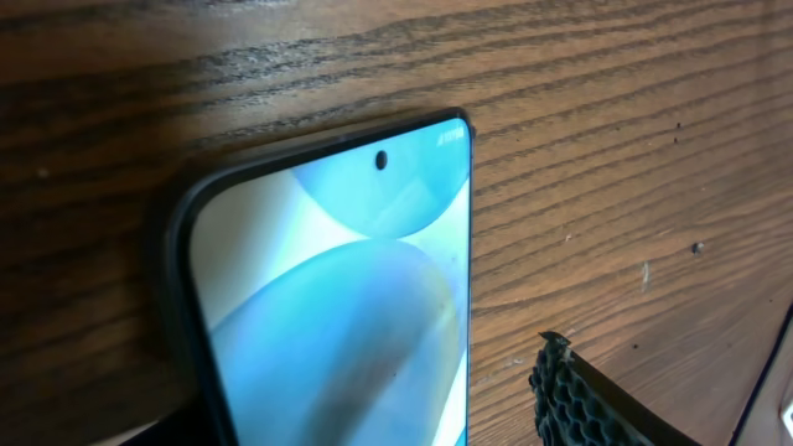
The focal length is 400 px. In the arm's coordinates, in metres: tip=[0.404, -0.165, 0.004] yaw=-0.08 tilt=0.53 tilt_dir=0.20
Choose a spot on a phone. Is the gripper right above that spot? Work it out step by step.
Phone: at (310, 248)
Going straight down, the gripper lands at: (387, 359)
Gap right in the image ≈ -0.018 m
Gap up in the image ≈ 0.032 m
Image right, in the arm's axes = (cos(yaw), sin(yaw)) = (cos(-0.08), sin(-0.08)) = (0.997, -0.080)
Image up, in the arm's axes = (-sin(yaw), cos(yaw)) = (0.080, 0.997)
Move = gap right × image right + gap up × image up = -0.018 × (0.997, -0.080) + 0.032 × (0.080, 0.997) = (-0.015, 0.033) m
Goal = tip + move = (0.404, -0.165) + (-0.015, 0.033) = (0.389, -0.132) m
Distance to move = √((-0.015)² + 0.033²) = 0.036 m
Lined up (within 0.02 m)? 0.036 ≥ 0.02, so no
